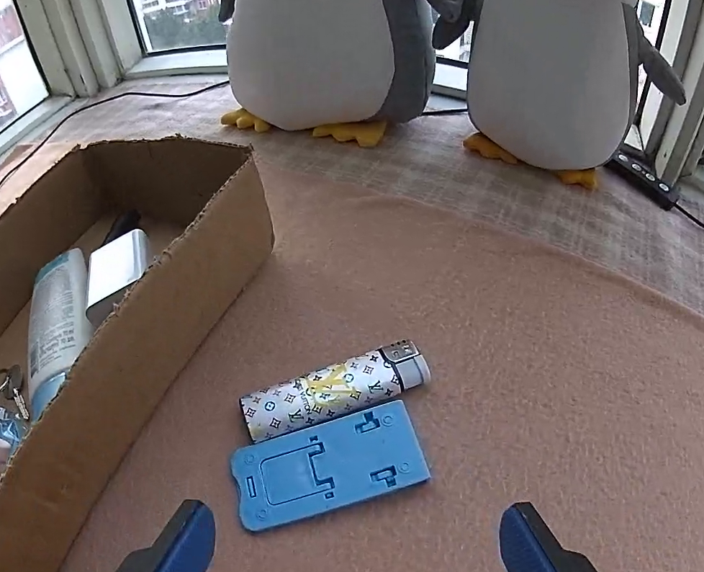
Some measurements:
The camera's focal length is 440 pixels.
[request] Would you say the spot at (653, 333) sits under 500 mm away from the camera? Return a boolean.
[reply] true
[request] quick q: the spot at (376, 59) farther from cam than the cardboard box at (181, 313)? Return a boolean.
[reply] true
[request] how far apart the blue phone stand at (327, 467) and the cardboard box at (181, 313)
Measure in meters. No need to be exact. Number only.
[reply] 0.09
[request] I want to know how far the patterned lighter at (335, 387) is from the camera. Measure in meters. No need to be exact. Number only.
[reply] 0.18
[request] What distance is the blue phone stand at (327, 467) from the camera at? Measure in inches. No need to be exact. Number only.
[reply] 6
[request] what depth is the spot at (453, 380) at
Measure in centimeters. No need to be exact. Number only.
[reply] 19
